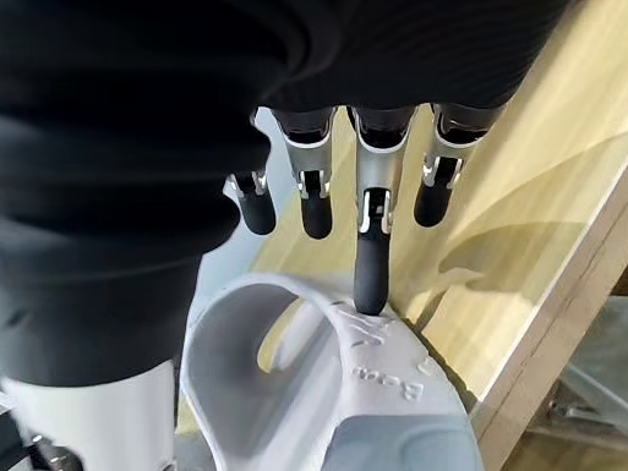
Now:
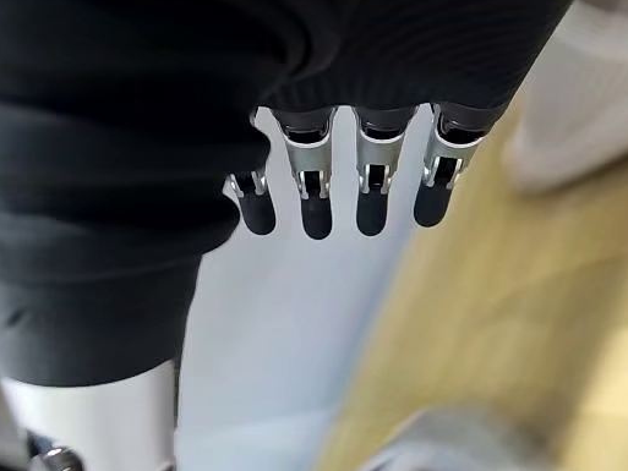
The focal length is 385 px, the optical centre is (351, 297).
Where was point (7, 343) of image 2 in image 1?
on the gripper
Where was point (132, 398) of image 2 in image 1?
on the gripper
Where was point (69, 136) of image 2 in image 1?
on the gripper
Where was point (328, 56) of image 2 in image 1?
on the gripper
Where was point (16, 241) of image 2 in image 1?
on the gripper
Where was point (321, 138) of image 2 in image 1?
on the gripper
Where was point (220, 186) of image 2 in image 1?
on the gripper
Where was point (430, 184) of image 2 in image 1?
on the gripper
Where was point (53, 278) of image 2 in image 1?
on the gripper
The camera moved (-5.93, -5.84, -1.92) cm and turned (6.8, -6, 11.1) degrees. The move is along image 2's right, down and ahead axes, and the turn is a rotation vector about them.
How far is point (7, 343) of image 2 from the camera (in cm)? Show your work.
Match in image 1: it moves with the camera, so can't triangulate
Depth ~ 5.9 cm
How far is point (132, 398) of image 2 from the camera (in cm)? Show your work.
Match in image 1: it moves with the camera, so can't triangulate
Depth ~ 7.1 cm
